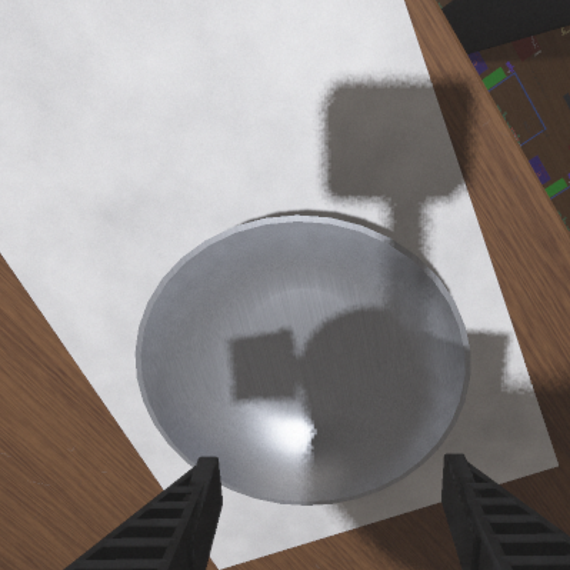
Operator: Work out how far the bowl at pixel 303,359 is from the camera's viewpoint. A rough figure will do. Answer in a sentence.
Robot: From the lens, the bowl at pixel 303,359 is about 0.29 meters away.
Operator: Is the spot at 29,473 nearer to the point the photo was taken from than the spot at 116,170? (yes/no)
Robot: no
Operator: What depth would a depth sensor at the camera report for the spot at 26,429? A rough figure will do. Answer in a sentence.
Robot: Looking through the camera, the spot at 26,429 is about 0.33 meters away.
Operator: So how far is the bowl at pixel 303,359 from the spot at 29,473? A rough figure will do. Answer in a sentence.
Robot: The actual distance between the bowl at pixel 303,359 and the spot at 29,473 is close to 0.22 meters.
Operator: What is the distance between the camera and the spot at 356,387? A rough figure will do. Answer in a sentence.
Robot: Along the camera's viewing axis, the spot at 356,387 is 0.29 meters out.
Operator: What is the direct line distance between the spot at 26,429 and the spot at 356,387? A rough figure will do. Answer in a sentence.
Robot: The spot at 26,429 and the spot at 356,387 are 0.22 meters apart.
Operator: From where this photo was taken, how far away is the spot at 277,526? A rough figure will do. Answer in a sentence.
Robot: The spot at 277,526 has a depth from the camera of 0.35 meters.
